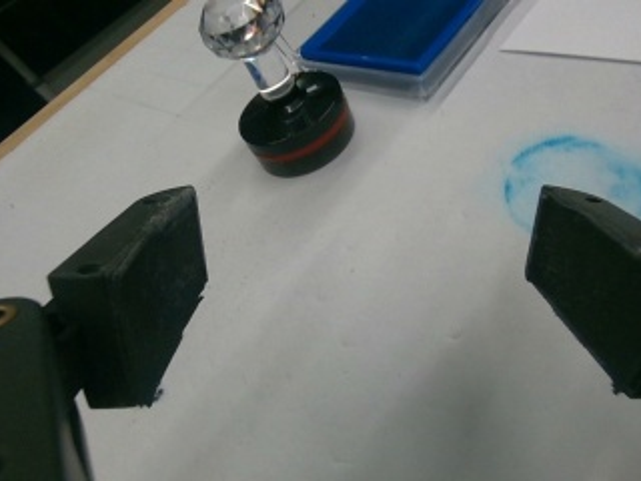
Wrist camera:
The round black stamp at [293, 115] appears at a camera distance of 19.4 cm.
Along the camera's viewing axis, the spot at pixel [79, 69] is 157.1 cm out.
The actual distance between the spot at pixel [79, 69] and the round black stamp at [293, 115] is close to 170.6 cm.
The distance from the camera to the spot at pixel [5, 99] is 144.0 cm.
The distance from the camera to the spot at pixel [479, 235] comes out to 15.1 cm.
